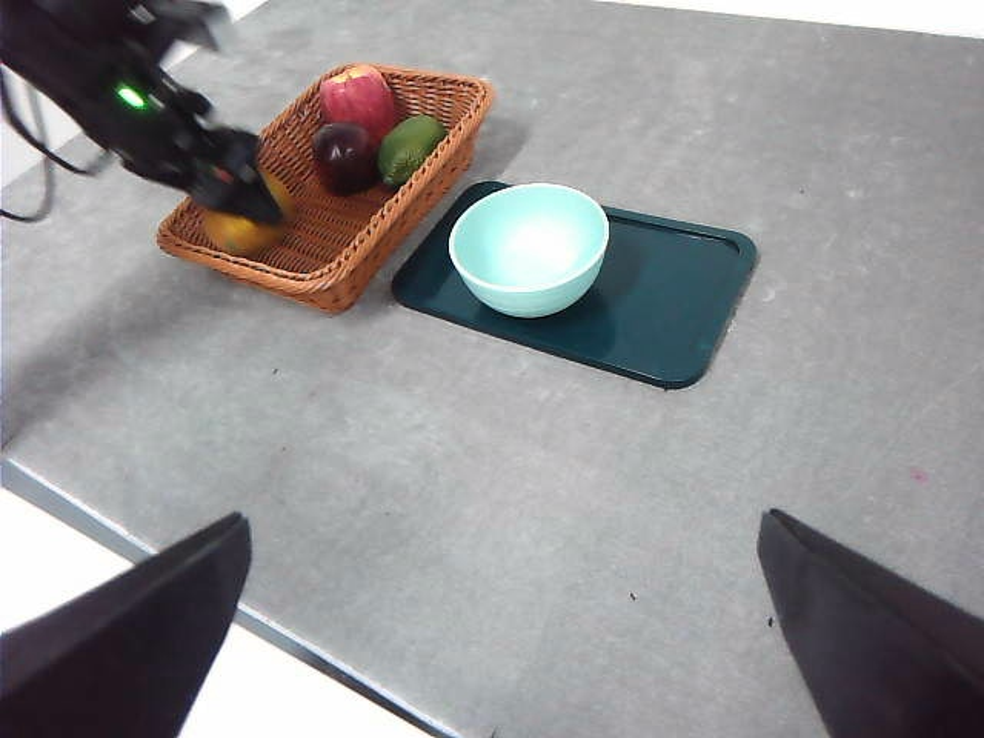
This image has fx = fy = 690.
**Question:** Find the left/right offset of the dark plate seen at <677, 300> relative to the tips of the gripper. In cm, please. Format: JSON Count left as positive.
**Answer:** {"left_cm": -13.3}

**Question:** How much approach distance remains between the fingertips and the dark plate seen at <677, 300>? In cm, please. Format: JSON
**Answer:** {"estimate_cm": 41.1}

